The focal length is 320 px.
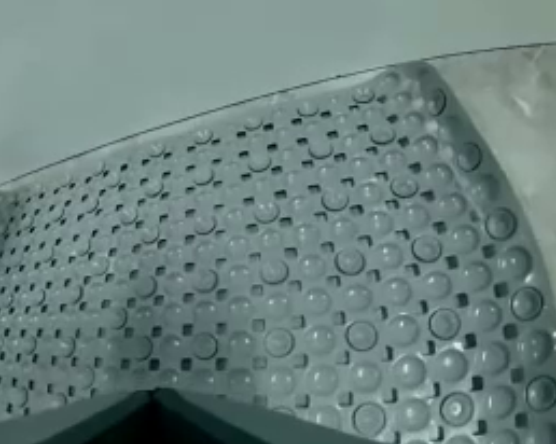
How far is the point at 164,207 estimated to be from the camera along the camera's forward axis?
0.304m

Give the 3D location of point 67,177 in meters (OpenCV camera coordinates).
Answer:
(-0.264, -0.061, 0.357)

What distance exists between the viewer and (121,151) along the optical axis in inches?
13.82

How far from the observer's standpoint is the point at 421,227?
0.253m

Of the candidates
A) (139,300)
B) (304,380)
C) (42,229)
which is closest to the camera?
(304,380)

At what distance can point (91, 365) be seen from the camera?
0.779 feet

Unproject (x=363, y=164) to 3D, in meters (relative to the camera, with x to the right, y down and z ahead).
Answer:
(0.073, -0.048, 0.289)

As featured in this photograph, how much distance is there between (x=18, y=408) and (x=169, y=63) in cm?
37.7

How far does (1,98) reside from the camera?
10.36 inches

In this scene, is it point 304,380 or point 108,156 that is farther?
point 108,156

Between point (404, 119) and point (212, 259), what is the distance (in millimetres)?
212

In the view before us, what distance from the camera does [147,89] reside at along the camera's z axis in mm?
307

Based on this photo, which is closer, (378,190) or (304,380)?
(304,380)

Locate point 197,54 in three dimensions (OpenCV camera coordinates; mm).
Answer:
(-68, -159, 285)

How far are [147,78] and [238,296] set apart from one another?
0.230 metres

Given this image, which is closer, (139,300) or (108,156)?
(139,300)

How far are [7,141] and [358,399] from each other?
470 millimetres

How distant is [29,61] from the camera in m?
0.241

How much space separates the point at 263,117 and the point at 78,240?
0.779 feet

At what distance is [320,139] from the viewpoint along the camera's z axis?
1.012 feet

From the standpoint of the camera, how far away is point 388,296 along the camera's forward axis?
234 millimetres

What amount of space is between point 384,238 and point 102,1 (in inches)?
11.68

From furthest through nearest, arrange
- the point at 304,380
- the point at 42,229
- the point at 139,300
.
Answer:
the point at 42,229 → the point at 139,300 → the point at 304,380
